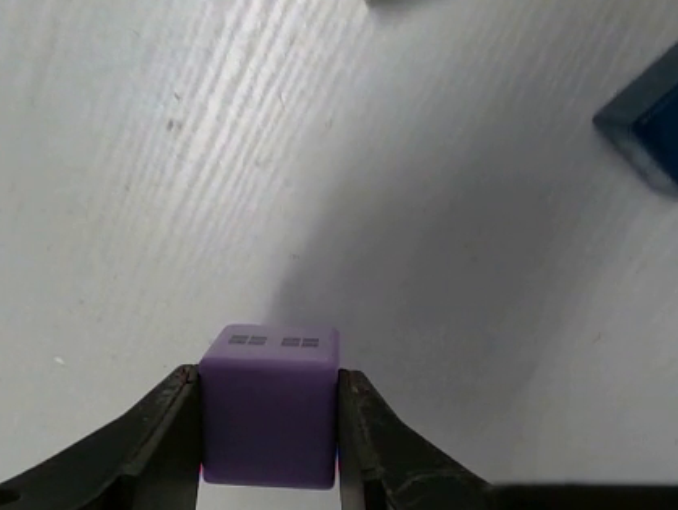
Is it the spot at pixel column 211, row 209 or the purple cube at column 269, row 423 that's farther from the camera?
the spot at pixel column 211, row 209

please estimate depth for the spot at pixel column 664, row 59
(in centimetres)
17.5 centimetres

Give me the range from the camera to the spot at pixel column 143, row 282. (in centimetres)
20.2 centimetres

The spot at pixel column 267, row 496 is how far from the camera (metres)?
0.220 metres

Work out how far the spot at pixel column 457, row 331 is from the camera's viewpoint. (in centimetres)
20.1 centimetres

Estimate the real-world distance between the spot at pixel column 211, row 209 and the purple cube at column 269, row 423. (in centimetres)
8.3 centimetres

